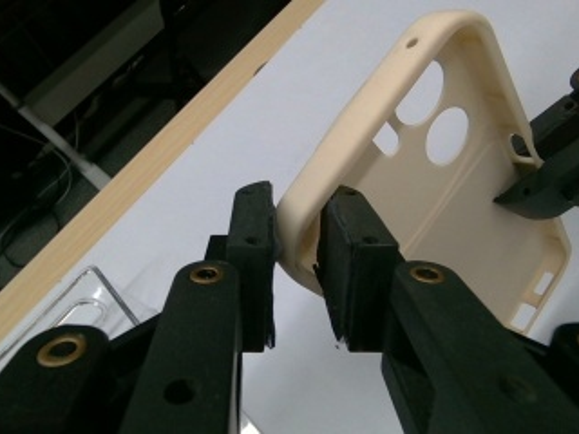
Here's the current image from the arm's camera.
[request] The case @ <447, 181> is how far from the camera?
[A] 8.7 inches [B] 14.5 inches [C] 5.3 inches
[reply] [C]
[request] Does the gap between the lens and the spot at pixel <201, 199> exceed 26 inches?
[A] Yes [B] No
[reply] [B]
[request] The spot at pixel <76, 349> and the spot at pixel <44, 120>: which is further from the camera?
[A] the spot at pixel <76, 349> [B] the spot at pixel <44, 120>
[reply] [B]
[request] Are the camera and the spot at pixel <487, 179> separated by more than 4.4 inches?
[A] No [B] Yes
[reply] [B]
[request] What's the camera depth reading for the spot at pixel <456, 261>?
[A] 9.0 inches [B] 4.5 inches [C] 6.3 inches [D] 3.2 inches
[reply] [C]
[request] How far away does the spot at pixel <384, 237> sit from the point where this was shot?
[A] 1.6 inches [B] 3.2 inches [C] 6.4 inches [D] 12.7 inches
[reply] [B]
